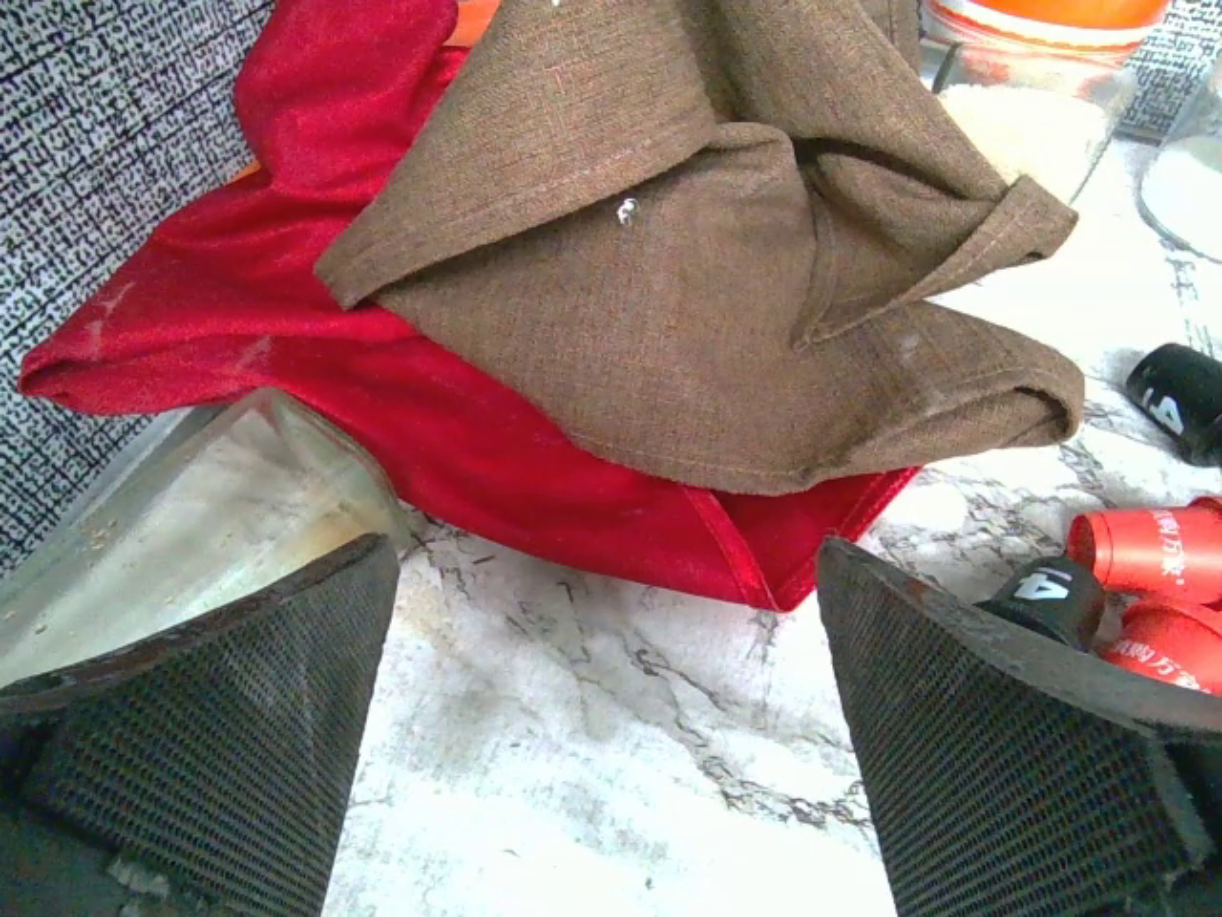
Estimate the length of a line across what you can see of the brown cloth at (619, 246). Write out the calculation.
Actual span ≈ 23.8 cm
Endpoints: (335, 246), (1056, 246)
Span in the image = 1056 − 335 = 721 px
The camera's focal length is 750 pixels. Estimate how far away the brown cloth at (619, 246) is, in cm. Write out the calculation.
Distance = focal length × actual span ÷ span in the image = 750 × 23.8 ÷ 721 = 24.8 cm
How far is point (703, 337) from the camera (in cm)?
24.2
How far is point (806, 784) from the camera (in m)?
0.204
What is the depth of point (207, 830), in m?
0.083
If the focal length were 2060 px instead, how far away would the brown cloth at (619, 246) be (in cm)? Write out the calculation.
Distance = focal length × actual span ÷ span in the image = 2060 × 23.8 ÷ 721 = 68.0 cm
